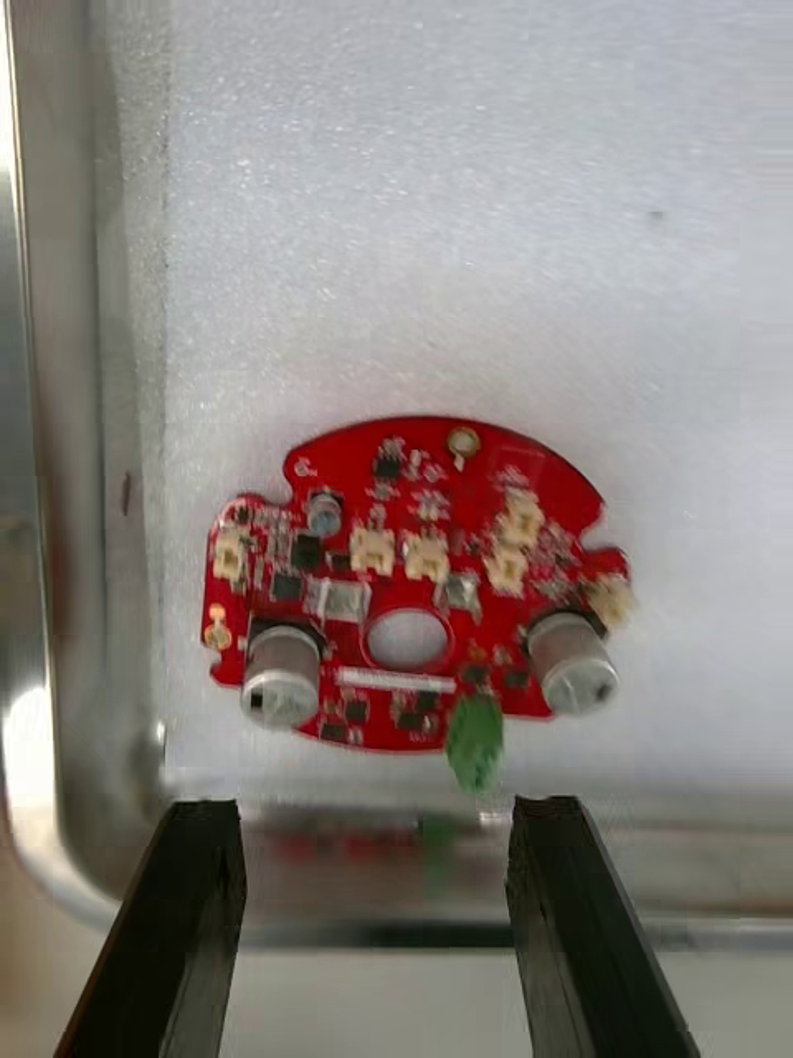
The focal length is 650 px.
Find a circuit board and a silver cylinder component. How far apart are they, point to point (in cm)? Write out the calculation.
Circuit board: at (486, 534), depth ≈ 13.3 cm
Silver cylinder component: at (570, 667), depth ≈ 13.6 cm
Offset in the image plane ≈ 3.3 cm
Depth offset = 13.6 - 13.3 = 0.3 cm
Distance = √(offset in the image plane² + depth offset²) = √(3.3² + 0.3²) = 3.3 cm
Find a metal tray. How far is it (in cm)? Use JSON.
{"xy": [106, 691], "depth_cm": 13.9}
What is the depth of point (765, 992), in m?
0.215
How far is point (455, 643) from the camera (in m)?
0.148
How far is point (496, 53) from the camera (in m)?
0.117
